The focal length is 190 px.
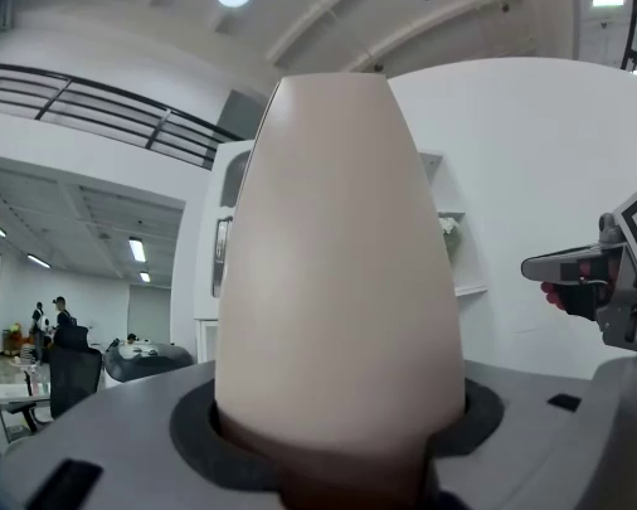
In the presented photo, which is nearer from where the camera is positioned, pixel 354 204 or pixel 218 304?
pixel 354 204

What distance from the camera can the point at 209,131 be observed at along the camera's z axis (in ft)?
7.519

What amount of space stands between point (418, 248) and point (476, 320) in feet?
2.707

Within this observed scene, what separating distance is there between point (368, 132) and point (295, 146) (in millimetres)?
37

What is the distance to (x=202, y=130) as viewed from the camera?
86.88 inches

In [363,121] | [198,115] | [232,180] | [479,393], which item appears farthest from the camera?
[198,115]

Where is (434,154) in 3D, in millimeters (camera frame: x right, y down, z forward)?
(517, -461, 703)

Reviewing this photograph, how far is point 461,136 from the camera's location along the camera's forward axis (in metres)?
0.726

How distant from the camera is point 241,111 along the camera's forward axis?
118.34 inches

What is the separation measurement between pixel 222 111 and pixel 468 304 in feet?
13.779

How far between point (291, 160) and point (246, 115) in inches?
166.45

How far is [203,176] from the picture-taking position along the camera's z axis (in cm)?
193.8

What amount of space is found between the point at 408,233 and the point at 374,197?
0.021 m

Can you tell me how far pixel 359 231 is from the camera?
7.2 cm

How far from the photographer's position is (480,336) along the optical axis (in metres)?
0.557

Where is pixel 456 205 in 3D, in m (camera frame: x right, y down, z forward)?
(0.588, -0.215, 0.679)

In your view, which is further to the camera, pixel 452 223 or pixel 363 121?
pixel 452 223

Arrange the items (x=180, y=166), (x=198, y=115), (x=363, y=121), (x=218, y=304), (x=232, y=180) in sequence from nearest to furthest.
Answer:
(x=363, y=121)
(x=218, y=304)
(x=232, y=180)
(x=180, y=166)
(x=198, y=115)

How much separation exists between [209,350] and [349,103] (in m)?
0.640

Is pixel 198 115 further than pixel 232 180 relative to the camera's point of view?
Yes

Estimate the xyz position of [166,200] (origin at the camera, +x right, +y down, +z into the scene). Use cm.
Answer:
(-159.0, -55.8, 168.9)

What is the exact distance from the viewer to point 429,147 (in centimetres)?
91.9

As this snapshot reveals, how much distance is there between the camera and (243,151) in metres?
0.655
